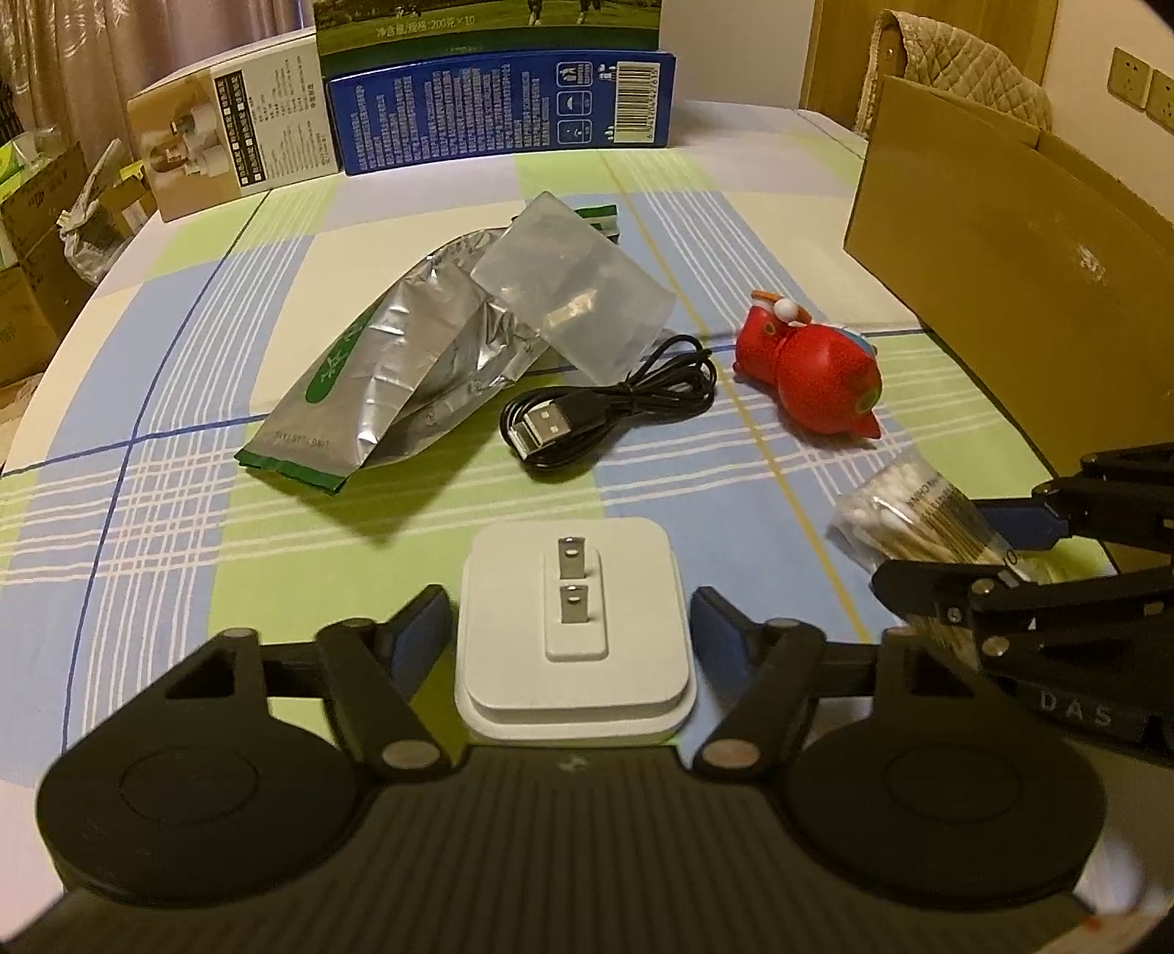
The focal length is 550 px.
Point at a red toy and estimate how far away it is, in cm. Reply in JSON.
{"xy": [815, 368], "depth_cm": 18.9}
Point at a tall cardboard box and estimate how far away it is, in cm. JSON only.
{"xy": [991, 241], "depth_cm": 19.8}
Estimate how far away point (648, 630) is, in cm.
12.7
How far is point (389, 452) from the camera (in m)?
0.173
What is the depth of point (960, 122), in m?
0.184
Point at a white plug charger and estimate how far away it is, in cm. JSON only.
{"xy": [505, 623], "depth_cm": 12.8}
